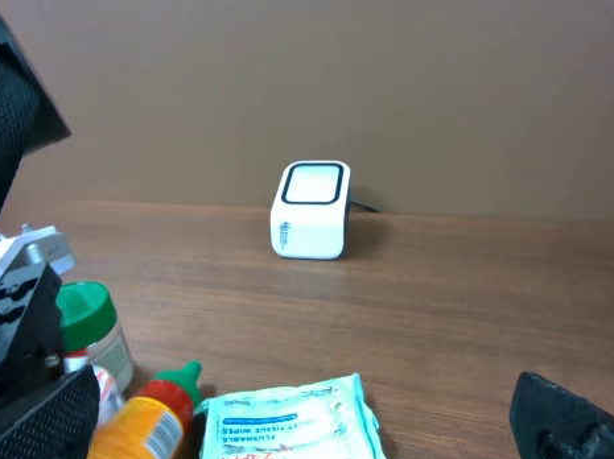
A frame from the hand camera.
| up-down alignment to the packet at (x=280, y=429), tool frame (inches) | 6 down |
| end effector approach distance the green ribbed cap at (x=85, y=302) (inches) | 8 |
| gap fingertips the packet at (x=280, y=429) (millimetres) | 201 |
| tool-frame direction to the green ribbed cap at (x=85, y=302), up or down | down |
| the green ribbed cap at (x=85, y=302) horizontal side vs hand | left |
